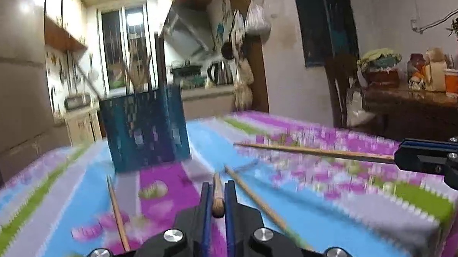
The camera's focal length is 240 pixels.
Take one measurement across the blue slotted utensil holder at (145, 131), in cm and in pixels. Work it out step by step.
Physical span ≈ 14.4 cm
Edges: (106, 137), (185, 119)
Span in pixels = √((185 - 106)² + (137 - 119)²) = 81 px
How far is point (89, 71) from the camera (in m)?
3.009
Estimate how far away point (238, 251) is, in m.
0.076
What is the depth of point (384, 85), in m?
1.591
